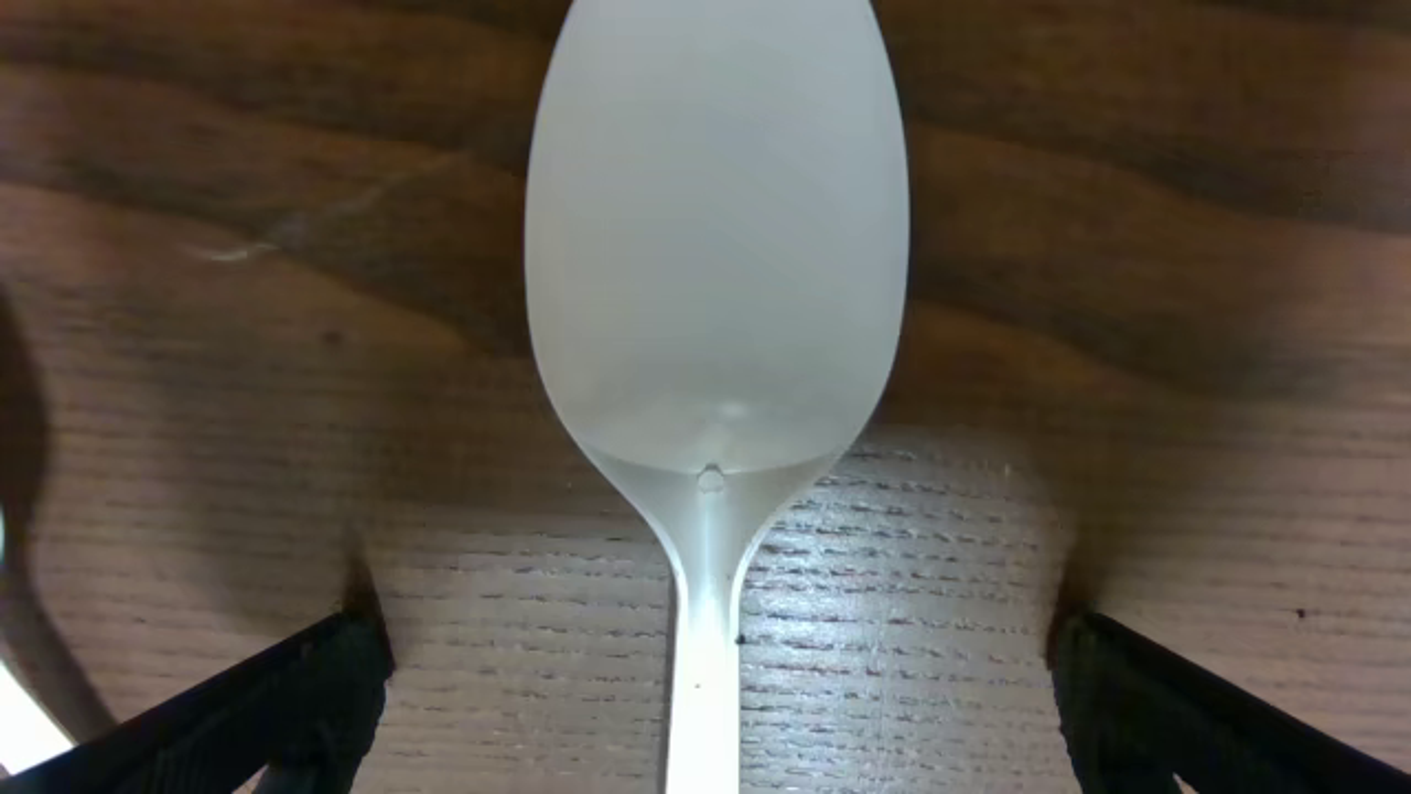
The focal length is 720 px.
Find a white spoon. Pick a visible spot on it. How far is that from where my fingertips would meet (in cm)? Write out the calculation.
Where the fingertips would meet: pixel (704, 652), depth ≈ 9.5 cm
White spoon: pixel (717, 221), depth ≈ 6.8 cm
Forward = object depth − fingertip depth = 6.8 − 9.5 = -2.7 cm
Right of the fingertips ≈ 0.2 cm
Down from the fingertips ≈ -5.1 cm
Distance = √(forward² + right² + down²) = √((-2.7)² + 0.2² + (-5.1)²) = 5.8 cm
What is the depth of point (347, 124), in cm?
6.8
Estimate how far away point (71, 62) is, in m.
0.065
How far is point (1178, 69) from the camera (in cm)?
6.7
